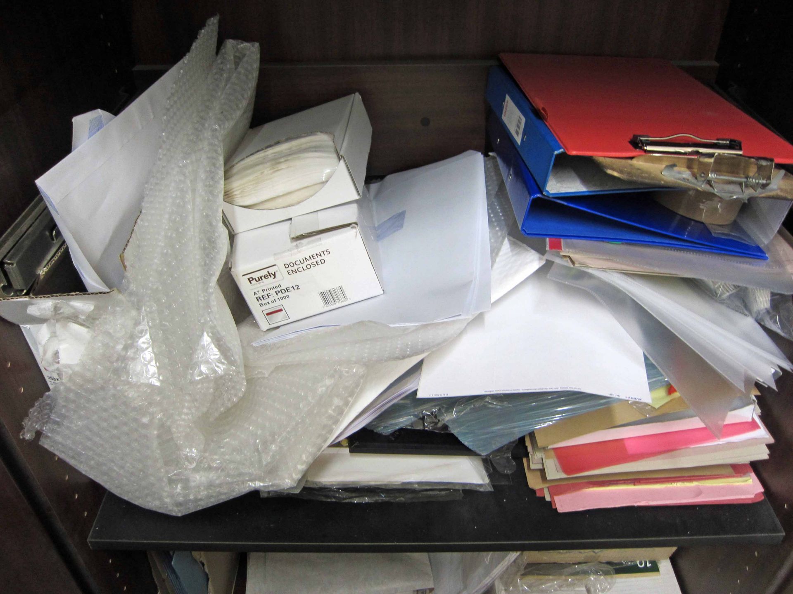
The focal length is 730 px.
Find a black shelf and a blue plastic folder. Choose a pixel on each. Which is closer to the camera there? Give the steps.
Black shelf: pixel (426, 524), depth: about 79.6 cm
Blue plastic folder: pixel (602, 210), depth: about 70.5 cm
Comparison: 70.5 < 79.6
Closer: blue plastic folder
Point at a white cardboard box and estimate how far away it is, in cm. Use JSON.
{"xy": [307, 265], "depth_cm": 73.1}
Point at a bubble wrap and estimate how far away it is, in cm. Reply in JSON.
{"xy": [189, 343], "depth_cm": 67.8}
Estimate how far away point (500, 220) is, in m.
0.858
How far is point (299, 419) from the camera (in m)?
0.707
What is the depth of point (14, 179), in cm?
65.5
